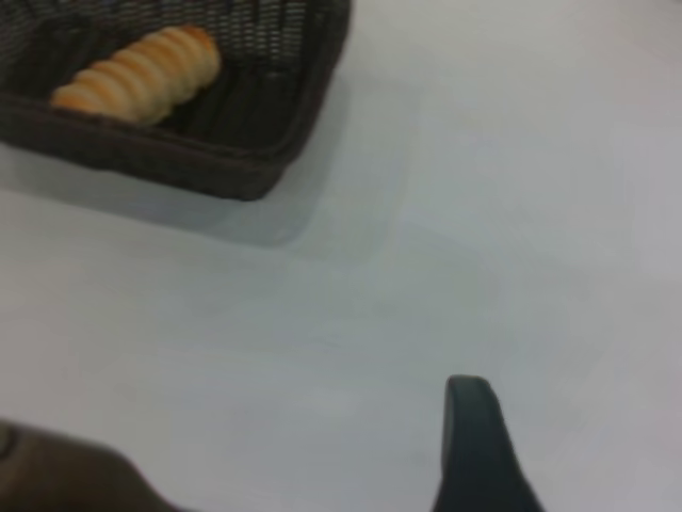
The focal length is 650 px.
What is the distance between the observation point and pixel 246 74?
1.918 feet

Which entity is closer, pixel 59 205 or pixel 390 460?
pixel 390 460

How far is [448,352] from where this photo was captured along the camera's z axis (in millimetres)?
468

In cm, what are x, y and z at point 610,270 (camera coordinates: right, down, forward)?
(21.4, 0.7, 50.8)

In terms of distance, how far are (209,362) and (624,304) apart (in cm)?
31.2

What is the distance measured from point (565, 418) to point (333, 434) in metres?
0.16

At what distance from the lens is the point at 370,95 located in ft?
1.94

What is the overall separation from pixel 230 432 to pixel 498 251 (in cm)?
24.6

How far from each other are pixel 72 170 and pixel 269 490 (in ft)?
1.00

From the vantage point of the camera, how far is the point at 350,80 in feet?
1.97

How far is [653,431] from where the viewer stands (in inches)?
17.53

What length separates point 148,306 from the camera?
476 millimetres

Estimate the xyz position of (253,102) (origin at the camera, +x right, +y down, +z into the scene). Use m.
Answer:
(-0.072, -0.139, 0.568)

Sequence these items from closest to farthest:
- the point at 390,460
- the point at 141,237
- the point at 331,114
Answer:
the point at 390,460 → the point at 141,237 → the point at 331,114

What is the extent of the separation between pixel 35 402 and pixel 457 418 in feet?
1.32

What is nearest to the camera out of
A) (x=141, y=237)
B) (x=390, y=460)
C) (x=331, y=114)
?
(x=390, y=460)

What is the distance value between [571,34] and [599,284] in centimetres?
27.9

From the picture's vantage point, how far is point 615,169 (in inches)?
22.00

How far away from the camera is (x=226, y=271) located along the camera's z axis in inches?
19.42

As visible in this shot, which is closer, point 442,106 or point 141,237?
point 141,237

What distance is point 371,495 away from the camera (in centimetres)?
41.7

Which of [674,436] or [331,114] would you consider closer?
[674,436]

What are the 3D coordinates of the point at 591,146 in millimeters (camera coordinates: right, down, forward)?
(224, -100, 571)
